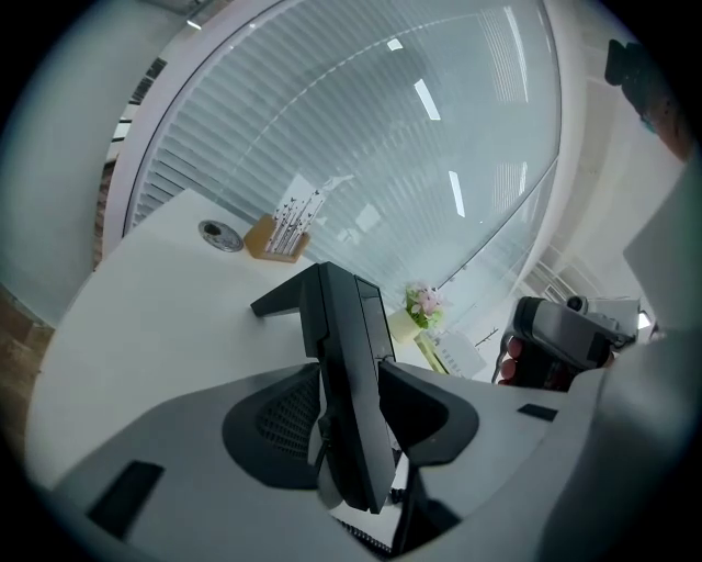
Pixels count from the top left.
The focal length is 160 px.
Query: Quick sanity check: the spot at pixel column 196, row 288 more than 7 centimeters out from the camera?
Result: Yes
Query: Need the farther of the spot at pixel column 431, row 143 and the spot at pixel column 391, row 319 from the camera.
Result: spot at pixel column 391, row 319
Query: What's the depth of the spot at pixel column 343, row 236 in this frame in centimetres?
Result: 41.7
Query: Depth difference? the spot at pixel column 418, row 239 vs. the spot at pixel column 392, row 181. (Unit: centimetres)
Result: 17.4
Query: is the spot at pixel column 487, row 173 further away than 100 centimeters from cam
Result: No
